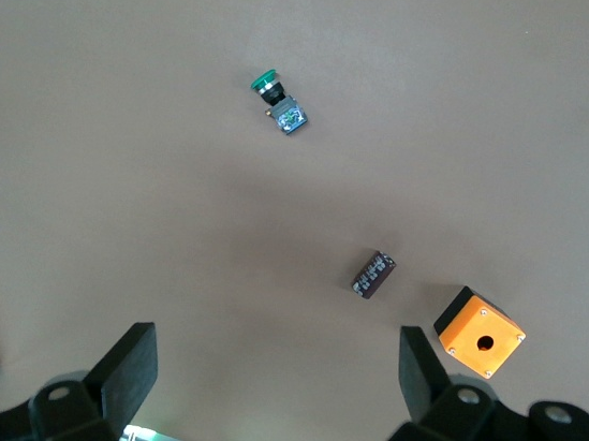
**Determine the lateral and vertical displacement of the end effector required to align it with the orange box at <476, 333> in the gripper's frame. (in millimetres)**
Right 228 millimetres; down 171 millimetres.

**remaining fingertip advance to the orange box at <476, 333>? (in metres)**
About 0.346 metres.

